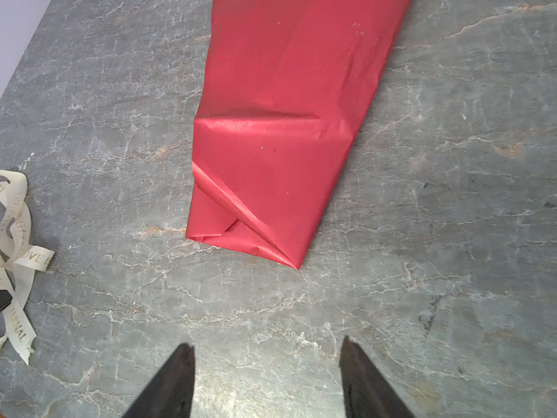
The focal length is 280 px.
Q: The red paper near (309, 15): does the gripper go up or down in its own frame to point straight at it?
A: Move the gripper up.
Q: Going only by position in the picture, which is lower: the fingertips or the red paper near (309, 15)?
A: In the picture, the fingertips appear lower than the red paper near (309, 15).
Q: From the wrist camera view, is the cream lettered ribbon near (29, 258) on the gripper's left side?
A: yes
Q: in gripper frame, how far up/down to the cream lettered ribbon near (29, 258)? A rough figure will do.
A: The gripper should go 135mm down.
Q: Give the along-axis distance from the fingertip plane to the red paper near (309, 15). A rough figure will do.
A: 275mm in the pointing direction.
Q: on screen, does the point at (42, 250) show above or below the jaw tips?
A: In the frame, the point at (42, 250) is above the jaw tips.
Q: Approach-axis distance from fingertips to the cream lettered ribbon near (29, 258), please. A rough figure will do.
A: Roughly 224mm ahead of the tips.
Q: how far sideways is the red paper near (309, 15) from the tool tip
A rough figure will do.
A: Looks like 47mm to the right.
